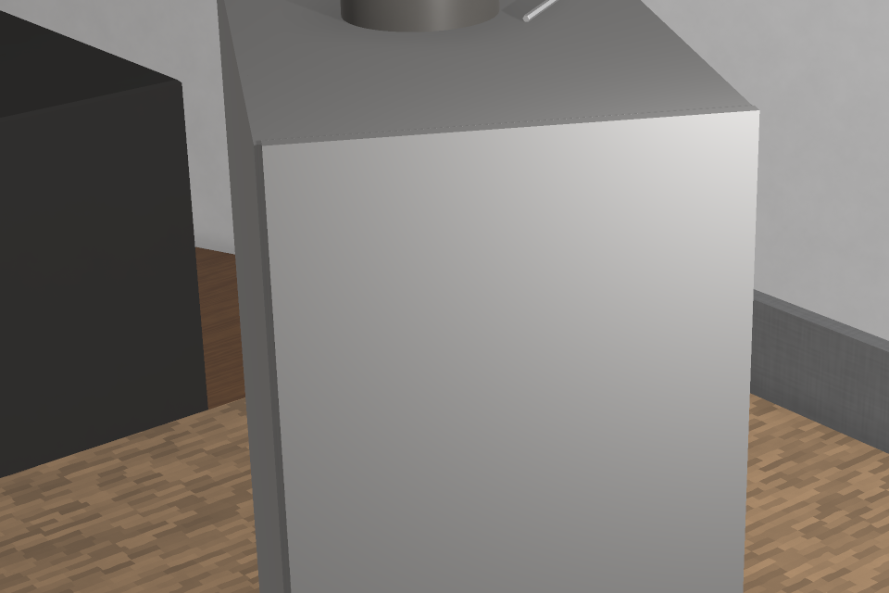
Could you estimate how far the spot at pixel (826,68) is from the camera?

Approx. 130.4 inches.

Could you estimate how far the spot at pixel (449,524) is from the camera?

Approx. 38.0 inches.

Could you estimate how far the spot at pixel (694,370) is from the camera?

Approx. 37.6 inches.

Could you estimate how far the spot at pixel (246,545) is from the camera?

Approx. 67.0 inches.

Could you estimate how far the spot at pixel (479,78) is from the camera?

Approx. 38.4 inches.

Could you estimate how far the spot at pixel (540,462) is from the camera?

Approx. 37.8 inches.

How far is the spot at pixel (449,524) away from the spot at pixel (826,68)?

Approx. 97.8 inches.

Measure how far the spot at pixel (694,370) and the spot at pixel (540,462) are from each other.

Approx. 3.5 inches.

